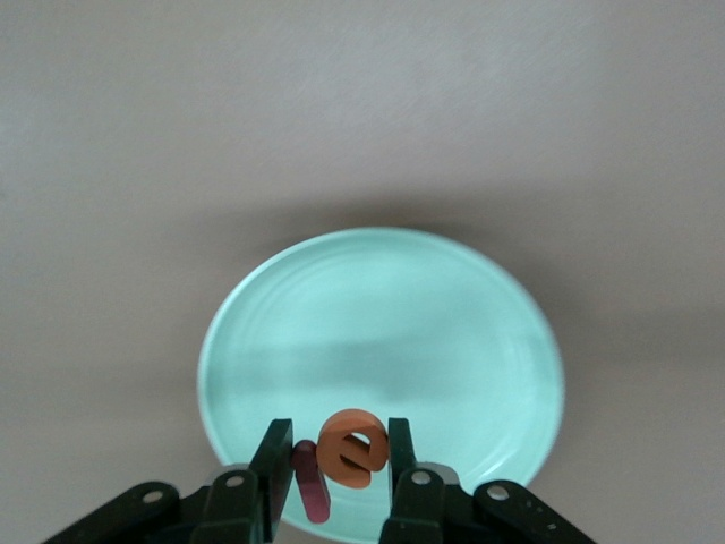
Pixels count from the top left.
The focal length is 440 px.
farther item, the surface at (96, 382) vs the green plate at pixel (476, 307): The surface at (96, 382)
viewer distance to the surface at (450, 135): 8.8 inches
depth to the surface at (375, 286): 9.5 inches
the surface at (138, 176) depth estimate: 9.4 inches
